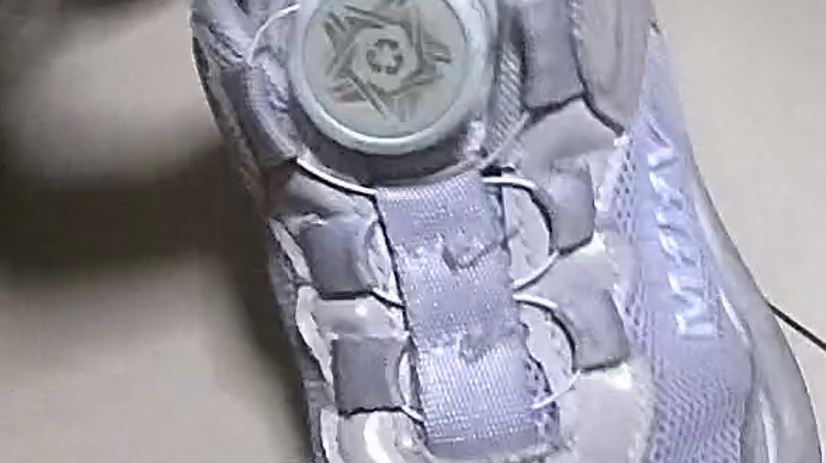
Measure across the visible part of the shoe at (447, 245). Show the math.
Physical span ~ 6.4 cm
Endpoints: (274, 284), (703, 188)
Span in the image = sqrt((703 - 274)**2 + (284 - 188)**2) = 440 px
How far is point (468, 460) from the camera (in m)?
0.130
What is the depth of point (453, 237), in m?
0.141
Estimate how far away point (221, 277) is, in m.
0.232
